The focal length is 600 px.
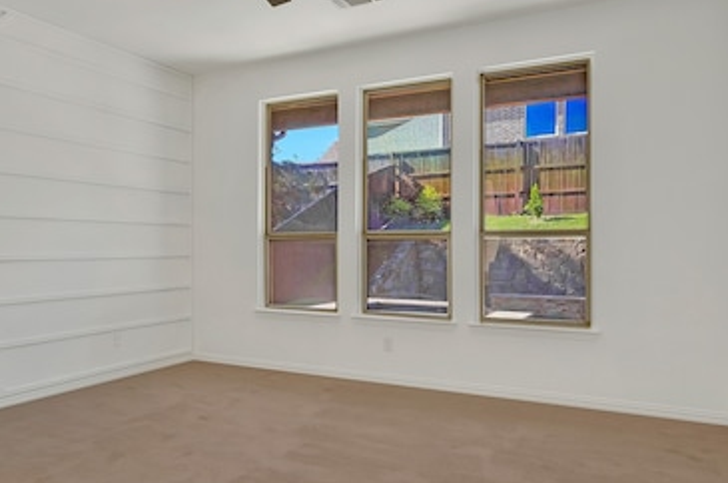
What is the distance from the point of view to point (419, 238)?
5161mm

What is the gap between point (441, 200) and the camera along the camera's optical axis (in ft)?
16.8

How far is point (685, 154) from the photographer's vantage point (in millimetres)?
4334

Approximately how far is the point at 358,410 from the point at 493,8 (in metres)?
3.06

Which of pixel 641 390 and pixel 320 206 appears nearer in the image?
pixel 641 390

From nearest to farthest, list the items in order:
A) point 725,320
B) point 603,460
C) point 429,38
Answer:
1. point 603,460
2. point 725,320
3. point 429,38

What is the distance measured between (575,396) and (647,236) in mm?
1235

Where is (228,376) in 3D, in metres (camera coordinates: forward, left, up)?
(5.22, 1.22, -1.19)

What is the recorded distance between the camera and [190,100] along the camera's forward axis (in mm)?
5923

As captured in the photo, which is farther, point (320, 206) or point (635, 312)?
point (320, 206)

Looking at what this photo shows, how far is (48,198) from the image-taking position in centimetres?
442

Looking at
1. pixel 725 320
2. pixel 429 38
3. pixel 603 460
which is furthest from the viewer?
pixel 429 38

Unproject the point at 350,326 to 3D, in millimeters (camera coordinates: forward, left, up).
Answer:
(5334, 146, -748)

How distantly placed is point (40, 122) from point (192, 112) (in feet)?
5.85

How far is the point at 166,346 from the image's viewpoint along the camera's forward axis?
5.60 m

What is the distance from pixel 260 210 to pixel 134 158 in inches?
49.4

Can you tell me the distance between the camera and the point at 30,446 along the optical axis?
328 cm

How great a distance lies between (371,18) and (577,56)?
1520 mm

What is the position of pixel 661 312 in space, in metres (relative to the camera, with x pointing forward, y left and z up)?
(4.38, -1.98, -0.48)

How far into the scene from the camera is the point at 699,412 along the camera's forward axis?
14.1ft

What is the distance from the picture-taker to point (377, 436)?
3.71 m

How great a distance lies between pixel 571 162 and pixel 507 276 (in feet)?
3.19

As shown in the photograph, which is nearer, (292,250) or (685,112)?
(685,112)
